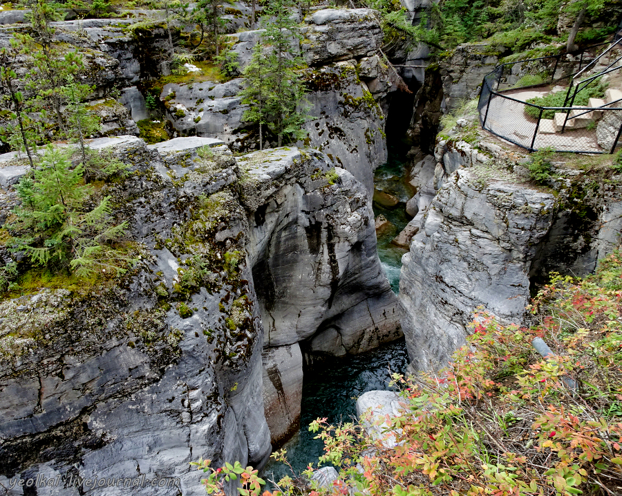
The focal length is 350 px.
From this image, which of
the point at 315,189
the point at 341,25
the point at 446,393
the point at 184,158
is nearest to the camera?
the point at 446,393

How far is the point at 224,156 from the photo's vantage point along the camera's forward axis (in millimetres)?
9391

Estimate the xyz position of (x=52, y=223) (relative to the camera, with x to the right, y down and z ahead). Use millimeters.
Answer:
(-4526, -435, 6102)

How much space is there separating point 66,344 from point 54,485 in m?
2.42

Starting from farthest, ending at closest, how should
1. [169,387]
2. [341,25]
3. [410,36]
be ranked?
1. [410,36]
2. [341,25]
3. [169,387]

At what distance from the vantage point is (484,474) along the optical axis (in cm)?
328

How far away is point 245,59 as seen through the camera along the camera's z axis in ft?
53.6

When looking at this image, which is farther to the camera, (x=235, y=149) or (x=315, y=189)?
(x=235, y=149)

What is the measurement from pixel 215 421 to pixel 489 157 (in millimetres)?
9955

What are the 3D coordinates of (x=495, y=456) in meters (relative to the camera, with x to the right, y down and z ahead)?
(2.07, 2.34, 3.92)

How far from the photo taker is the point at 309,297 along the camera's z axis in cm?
1284

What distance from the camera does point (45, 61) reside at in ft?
25.0

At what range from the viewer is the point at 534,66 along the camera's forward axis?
17125mm

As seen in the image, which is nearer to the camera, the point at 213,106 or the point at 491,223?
the point at 491,223

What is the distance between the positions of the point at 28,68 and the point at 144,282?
827cm

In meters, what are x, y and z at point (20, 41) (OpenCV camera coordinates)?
(-6.73, -4.77, 8.08)

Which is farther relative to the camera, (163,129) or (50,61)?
(163,129)

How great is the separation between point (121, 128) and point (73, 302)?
7.21 meters

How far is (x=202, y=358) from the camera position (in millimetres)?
7051

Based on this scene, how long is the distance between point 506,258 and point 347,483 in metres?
7.26

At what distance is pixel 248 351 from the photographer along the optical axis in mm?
8328

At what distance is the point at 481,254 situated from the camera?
372 inches

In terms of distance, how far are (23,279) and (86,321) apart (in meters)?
1.28
